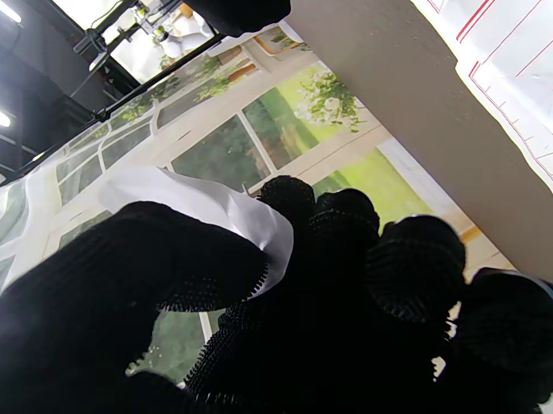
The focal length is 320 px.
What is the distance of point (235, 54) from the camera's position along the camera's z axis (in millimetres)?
914

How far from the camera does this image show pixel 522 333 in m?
0.061

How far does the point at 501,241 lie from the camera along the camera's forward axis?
0.384 metres

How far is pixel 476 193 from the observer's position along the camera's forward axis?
37.4 cm

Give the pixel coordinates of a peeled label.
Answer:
(206, 203)

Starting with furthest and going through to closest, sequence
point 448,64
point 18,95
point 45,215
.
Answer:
point 18,95, point 45,215, point 448,64

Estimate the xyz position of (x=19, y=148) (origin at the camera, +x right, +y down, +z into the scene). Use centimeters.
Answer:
(-244.2, -56.0, 311.3)

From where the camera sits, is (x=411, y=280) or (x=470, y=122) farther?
(x=470, y=122)

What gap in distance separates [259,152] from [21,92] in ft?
13.140

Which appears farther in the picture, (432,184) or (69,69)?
(69,69)

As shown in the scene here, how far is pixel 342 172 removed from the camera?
0.544m

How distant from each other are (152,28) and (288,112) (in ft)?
5.960

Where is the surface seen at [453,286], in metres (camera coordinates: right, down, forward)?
(0.039, 0.018, 0.067)

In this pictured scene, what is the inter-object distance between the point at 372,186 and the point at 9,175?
3479mm

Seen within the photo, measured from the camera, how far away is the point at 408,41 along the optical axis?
1.043 feet

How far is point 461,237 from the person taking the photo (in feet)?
1.413

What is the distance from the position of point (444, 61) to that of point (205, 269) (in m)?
0.298

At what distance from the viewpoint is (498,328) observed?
0.208 ft
